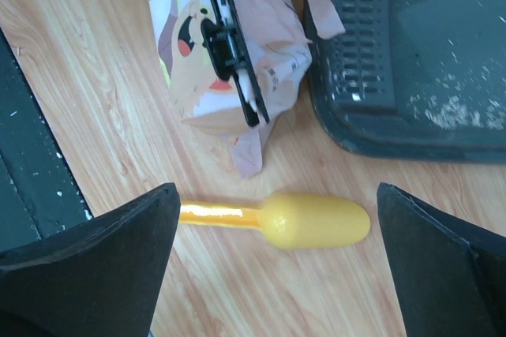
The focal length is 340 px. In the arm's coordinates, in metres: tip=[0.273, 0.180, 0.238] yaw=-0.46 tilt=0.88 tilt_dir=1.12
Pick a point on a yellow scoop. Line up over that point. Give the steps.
Yellow scoop: pixel (303, 221)
Spot straight below the gripper: (277, 168)
Error right in the image ≈ 0.026 m
Error up in the image ≈ -0.051 m
Image right, in the arm's axes = (cos(yaw), sin(yaw)) = (cos(-0.46), sin(-0.46)) = (0.896, -0.444)
Image up, in the arm's axes = (-sin(yaw), cos(yaw)) = (0.444, 0.896)
Move = error right × image right + error up × image up = 0.026 × (0.896, -0.444) + (-0.051) × (0.444, 0.896) = (0.001, -0.057) m
New position = tip + move = (0.273, 0.180) + (0.001, -0.057) = (0.274, 0.123) m
Length of the move = √(0.001² + (-0.057)²) = 0.057 m
Lined up already (within 0.02 m)? 0.057 ≥ 0.02, so no
